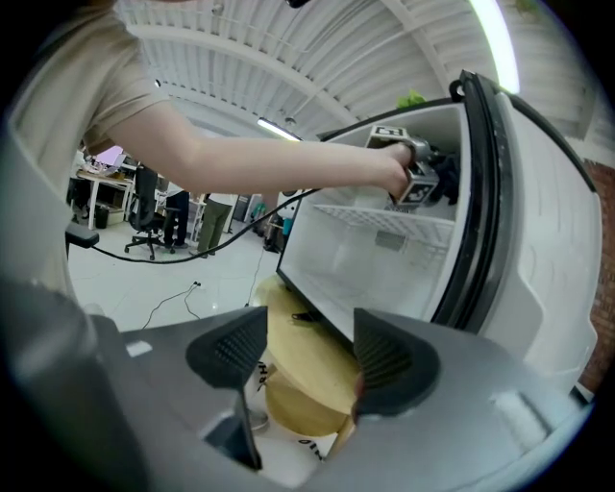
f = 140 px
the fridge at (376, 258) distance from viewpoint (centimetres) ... 42.4
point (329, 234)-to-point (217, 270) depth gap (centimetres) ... 129.7
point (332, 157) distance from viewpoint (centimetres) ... 18.5
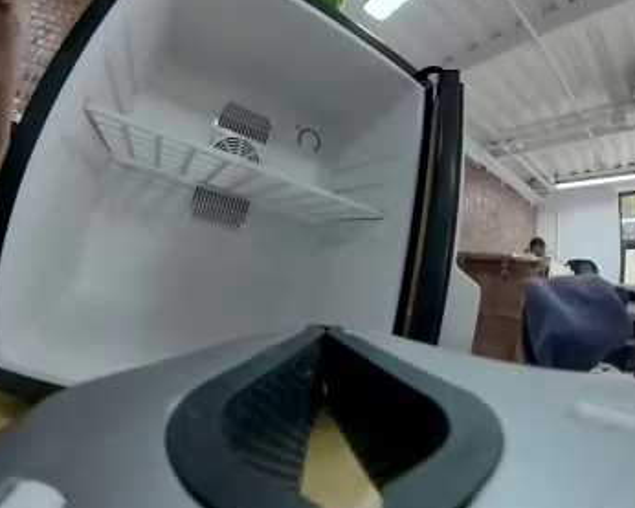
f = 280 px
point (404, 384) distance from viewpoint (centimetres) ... 7.6
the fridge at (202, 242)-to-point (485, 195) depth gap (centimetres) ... 275.1
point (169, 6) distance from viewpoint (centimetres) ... 23.0
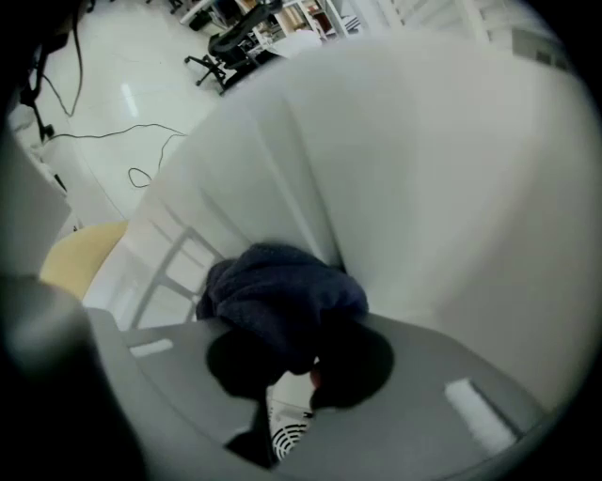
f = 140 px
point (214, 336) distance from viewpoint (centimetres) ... 5.1
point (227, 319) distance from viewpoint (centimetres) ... 7.0
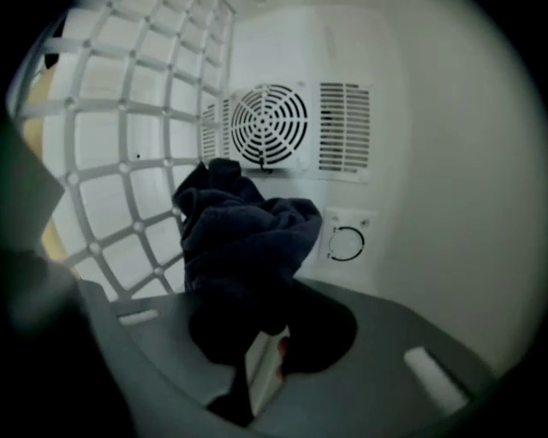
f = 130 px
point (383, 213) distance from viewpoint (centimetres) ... 10.1
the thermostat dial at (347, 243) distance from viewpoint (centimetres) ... 12.5
